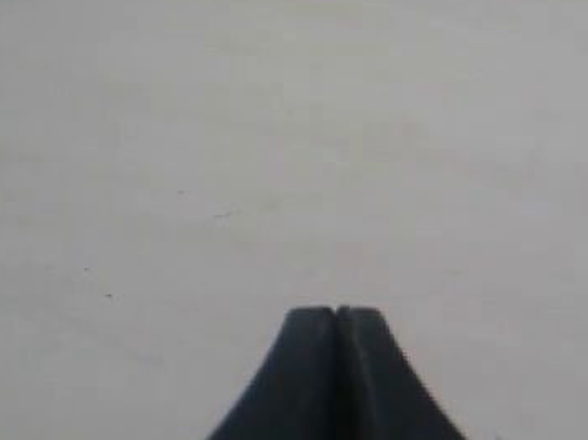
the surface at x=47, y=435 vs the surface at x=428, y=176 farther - the surface at x=428, y=176
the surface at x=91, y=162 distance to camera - 385 mm
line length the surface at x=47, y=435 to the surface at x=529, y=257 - 232 mm
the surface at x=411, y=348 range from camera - 341 mm
